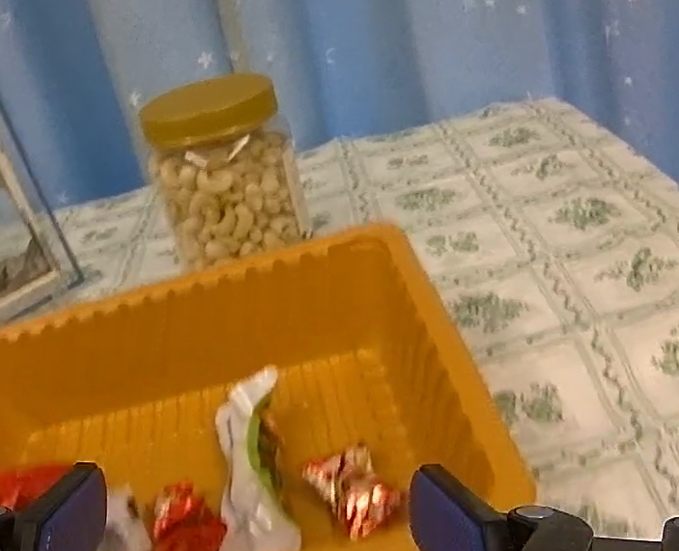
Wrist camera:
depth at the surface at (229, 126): 44.5 centimeters.
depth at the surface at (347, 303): 40.1 centimeters.
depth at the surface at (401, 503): 30.9 centimeters.
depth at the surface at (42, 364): 39.0 centimeters.
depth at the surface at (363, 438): 35.2 centimeters.
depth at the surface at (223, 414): 36.3 centimeters.
